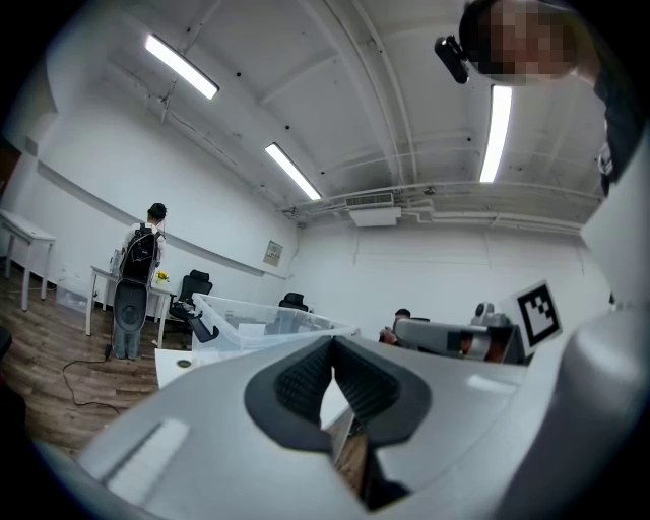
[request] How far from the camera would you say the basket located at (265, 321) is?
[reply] It's roughly 0.75m from the lens.
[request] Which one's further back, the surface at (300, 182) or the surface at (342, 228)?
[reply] The surface at (342, 228).
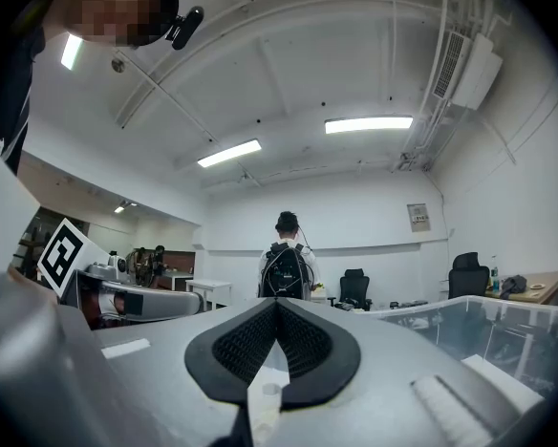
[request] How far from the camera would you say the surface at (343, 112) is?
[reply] It's roughly 1.88m from the lens.
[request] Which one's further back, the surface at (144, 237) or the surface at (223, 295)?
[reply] The surface at (144, 237).
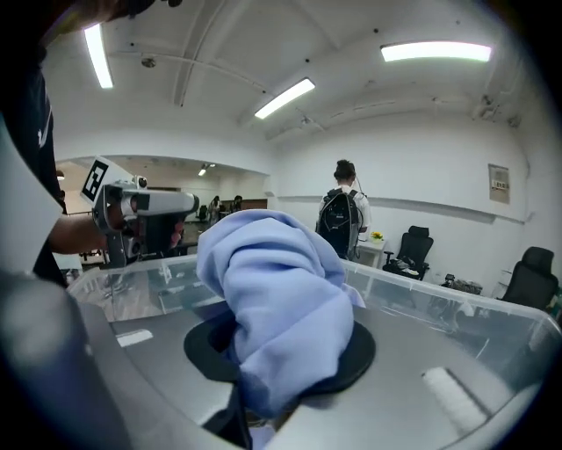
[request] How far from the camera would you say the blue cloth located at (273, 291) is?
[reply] It's roughly 0.06m from the lens.
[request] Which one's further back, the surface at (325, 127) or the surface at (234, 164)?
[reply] The surface at (234, 164).
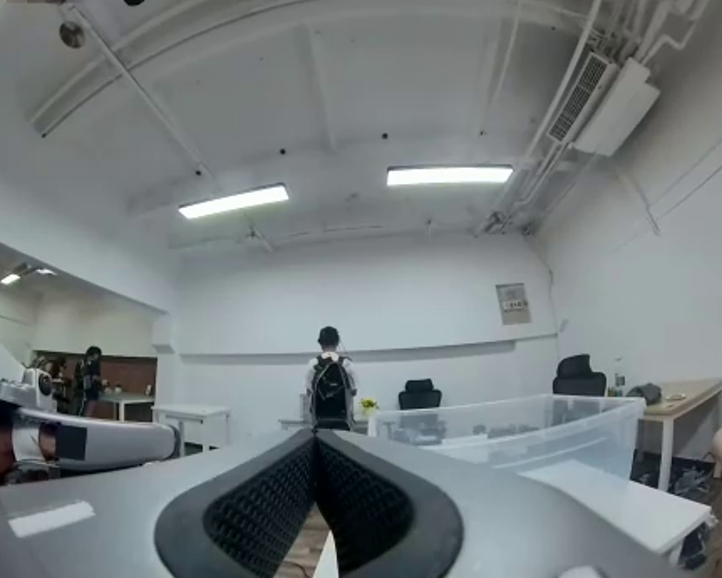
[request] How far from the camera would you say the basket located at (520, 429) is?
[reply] It's roughly 0.73m from the lens.
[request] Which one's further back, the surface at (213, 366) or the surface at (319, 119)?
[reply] The surface at (213, 366).
